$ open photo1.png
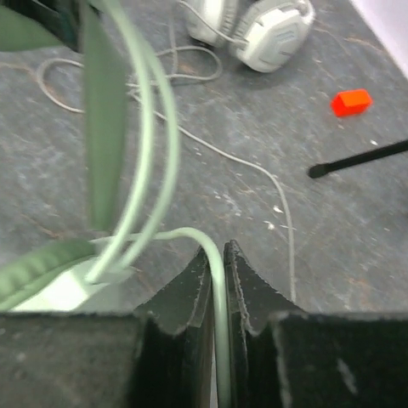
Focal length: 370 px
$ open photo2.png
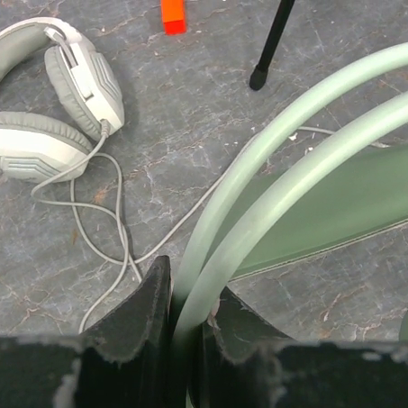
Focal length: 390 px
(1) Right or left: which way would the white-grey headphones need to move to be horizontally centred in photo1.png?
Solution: left
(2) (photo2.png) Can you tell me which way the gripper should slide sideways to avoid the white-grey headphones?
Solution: right
